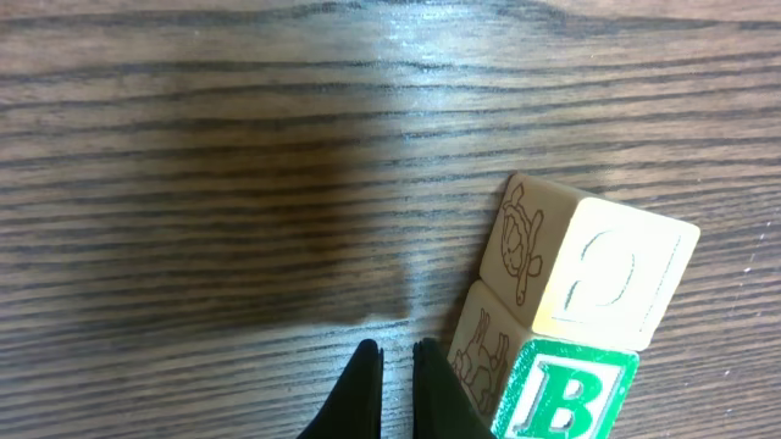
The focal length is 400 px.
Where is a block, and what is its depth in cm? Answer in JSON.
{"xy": [587, 256], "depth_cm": 7.8}
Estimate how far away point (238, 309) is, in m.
0.10
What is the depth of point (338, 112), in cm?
9.3
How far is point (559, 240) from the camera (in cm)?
7.7
